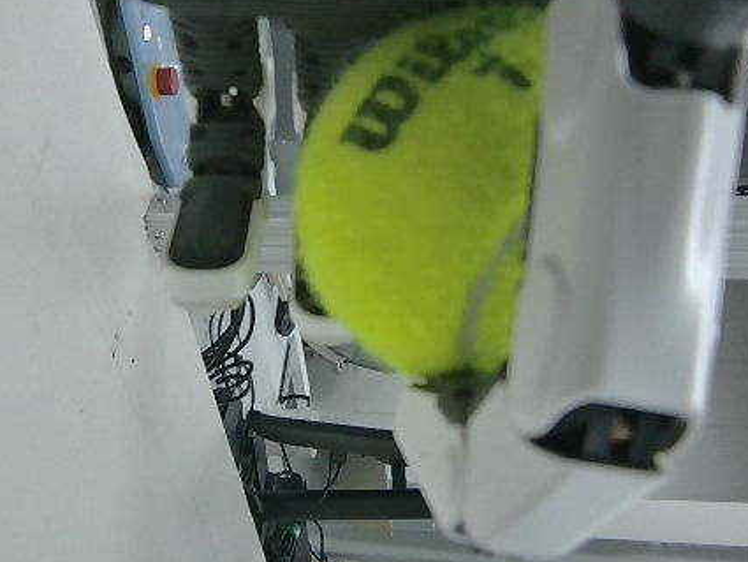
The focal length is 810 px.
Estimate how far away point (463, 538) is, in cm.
10.6
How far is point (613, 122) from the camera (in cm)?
7.7
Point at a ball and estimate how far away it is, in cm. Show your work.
Pixel: (416, 171)
Edges: (396, 369), (431, 17)
Span in pixels = √((431 − 396)² + (369 − 17)²) = 354 px
Real span ≈ 4.9 cm
Distance from the camera = focal length × real span ÷ span in pixels = 810 × 4.9 ÷ 354 = 11.2 cm
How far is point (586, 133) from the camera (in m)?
0.079
